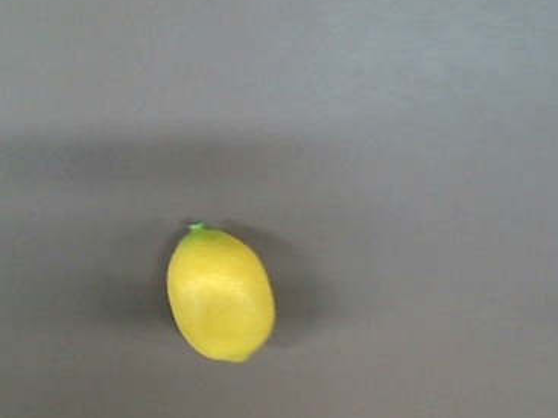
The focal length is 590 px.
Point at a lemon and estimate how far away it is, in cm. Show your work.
Position in the image: (221, 292)
Edge pixels: (175, 251), (265, 341)
Size in pixels = √((265 − 175)² + (341 − 251)²) = 127 px
True size ≈ 8.0 cm
Depth = focal length × true size ÷ size in pixels = 590 × 8.0 ÷ 127 = 37.2 cm
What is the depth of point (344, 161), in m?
0.385
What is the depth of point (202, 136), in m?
0.382
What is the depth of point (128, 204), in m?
0.398
